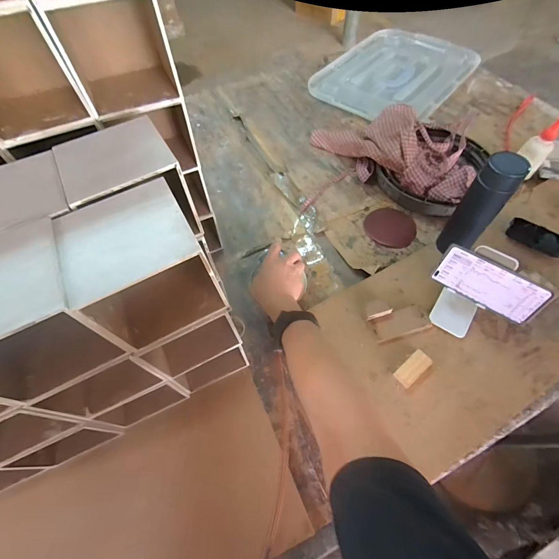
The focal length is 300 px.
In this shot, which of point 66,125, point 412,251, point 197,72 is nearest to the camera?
point 66,125

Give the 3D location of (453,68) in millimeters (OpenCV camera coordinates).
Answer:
(612, -739, 1051)

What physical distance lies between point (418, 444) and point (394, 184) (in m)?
0.554

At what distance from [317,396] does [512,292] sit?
1.323 ft

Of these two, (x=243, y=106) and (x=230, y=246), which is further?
(x=243, y=106)

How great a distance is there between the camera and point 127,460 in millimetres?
476

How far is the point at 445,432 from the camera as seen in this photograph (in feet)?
1.499

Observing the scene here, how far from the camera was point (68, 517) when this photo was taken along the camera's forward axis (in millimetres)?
438

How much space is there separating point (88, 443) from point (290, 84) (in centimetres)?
115.9

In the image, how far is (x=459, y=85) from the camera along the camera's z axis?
3.345 feet

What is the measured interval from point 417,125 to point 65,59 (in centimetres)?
70.8

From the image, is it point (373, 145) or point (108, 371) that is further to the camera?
point (373, 145)

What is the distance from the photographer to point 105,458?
18.62 inches

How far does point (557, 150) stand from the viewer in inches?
30.64

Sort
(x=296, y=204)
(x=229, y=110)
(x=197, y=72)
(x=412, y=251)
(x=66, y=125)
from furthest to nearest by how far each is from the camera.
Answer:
(x=197, y=72) → (x=229, y=110) → (x=296, y=204) → (x=412, y=251) → (x=66, y=125)

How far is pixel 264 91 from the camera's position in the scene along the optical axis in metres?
1.001

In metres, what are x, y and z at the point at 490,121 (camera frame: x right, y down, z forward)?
(0.633, -0.475, 0.897)

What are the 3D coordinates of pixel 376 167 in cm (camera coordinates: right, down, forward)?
(24.6, -28.5, 75.9)

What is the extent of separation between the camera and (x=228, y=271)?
637mm

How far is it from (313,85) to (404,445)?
3.540 ft

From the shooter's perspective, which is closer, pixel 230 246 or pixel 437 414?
pixel 437 414

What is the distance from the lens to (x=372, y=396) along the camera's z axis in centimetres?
48.2

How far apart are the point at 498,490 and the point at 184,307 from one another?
4.284ft
